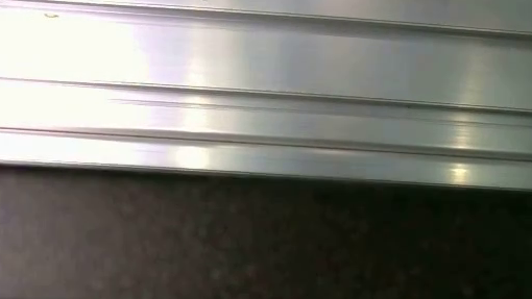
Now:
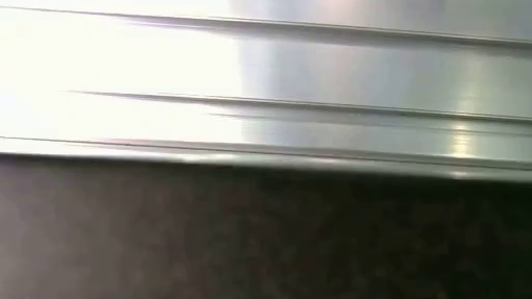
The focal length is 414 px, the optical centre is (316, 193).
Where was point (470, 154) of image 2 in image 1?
[471, 145]
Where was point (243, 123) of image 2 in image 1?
[248, 115]
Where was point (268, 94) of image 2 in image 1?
[273, 86]
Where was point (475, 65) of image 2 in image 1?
[478, 57]
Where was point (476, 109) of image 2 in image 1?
[477, 101]
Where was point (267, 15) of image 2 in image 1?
[268, 6]
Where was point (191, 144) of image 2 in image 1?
[197, 136]
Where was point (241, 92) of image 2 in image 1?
[246, 84]
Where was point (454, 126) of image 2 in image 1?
[455, 118]
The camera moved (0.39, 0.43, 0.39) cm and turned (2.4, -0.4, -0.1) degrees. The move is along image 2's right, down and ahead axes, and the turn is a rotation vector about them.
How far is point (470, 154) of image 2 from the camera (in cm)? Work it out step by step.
Same point in image 1: (471, 145)
Lens distortion: small
Without the rotation = (471, 145) rotated by (-2.4, 0.4, 0.1) degrees = (474, 163)
Disparity in y = 163 - 154 = 9 px, too small to triangulate
Estimated depth ≈ 21.1 cm
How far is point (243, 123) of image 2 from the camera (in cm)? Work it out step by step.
Same point in image 1: (248, 115)
Lens distortion: small
Without the rotation = (248, 115) rotated by (-2.4, 0.4, 0.1) degrees = (252, 133)
Disparity in y = 133 - 123 = 10 px
Pixels from centre = 133 - 193 = -60 px
Depth = (focal length × move down - pixels from centre × move ahead) / disparity = (414 × 0.43 - (-60) × 0.39) / 10 = (178.02 - (-23.4)) / 10 = 201.42 / 10 = 20.1 cm
